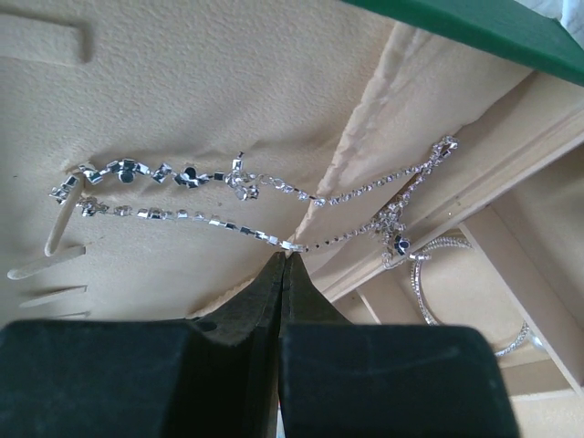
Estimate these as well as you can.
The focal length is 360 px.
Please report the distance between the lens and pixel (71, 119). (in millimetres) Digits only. 77
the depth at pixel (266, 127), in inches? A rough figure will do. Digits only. 4
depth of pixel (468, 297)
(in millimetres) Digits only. 198
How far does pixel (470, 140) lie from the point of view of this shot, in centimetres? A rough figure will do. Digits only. 13
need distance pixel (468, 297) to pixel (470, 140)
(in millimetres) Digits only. 107
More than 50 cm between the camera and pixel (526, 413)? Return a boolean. False
